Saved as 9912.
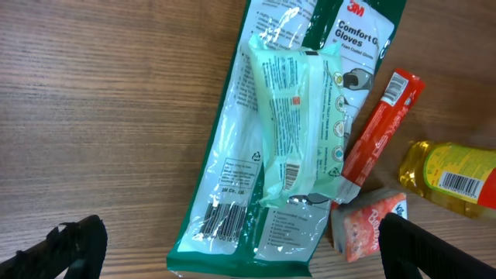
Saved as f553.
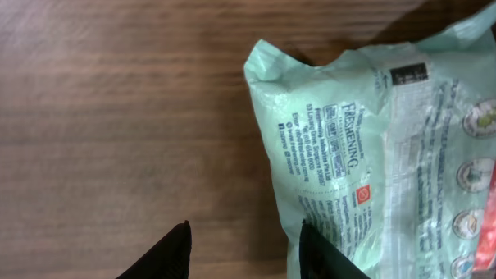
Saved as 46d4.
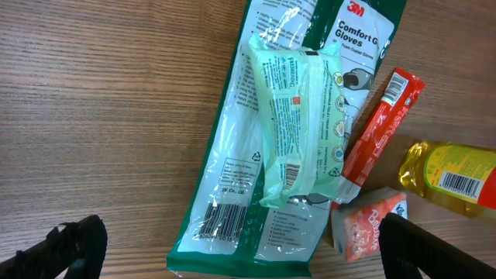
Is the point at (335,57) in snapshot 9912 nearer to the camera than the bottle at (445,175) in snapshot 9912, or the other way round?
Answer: Looking at the bottle at (445,175) in snapshot 9912 and the point at (335,57) in snapshot 9912, the camera sits closer to the point at (335,57) in snapshot 9912.
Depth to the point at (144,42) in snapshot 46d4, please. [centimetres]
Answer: In camera coordinates, the point at (144,42) in snapshot 46d4 has a depth of 18.5cm.
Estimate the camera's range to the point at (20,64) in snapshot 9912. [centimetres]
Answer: The camera is separated from the point at (20,64) in snapshot 9912 by 16.5cm.
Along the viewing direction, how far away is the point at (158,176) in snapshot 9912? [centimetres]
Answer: Along the camera's viewing axis, the point at (158,176) in snapshot 9912 is 20.1cm out.
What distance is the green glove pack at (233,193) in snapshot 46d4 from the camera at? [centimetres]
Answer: The camera is separated from the green glove pack at (233,193) in snapshot 46d4 by 20.5cm.
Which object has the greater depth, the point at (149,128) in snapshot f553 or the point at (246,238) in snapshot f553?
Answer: Seen from the camera, of the point at (149,128) in snapshot f553 and the point at (246,238) in snapshot f553 the further one is the point at (246,238) in snapshot f553.
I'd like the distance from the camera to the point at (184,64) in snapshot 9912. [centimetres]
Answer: Looking through the camera, the point at (184,64) in snapshot 9912 is about 19.5cm away.
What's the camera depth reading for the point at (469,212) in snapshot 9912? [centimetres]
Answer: The camera depth at the point at (469,212) in snapshot 9912 is 21.8cm.
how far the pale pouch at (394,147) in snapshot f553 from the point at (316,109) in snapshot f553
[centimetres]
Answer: A string stretched from the pale pouch at (394,147) in snapshot f553 to the point at (316,109) in snapshot f553 would measure 3.1cm.
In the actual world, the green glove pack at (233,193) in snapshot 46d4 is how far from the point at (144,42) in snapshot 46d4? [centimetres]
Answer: The actual distance between the green glove pack at (233,193) in snapshot 46d4 and the point at (144,42) in snapshot 46d4 is close to 13.4cm.
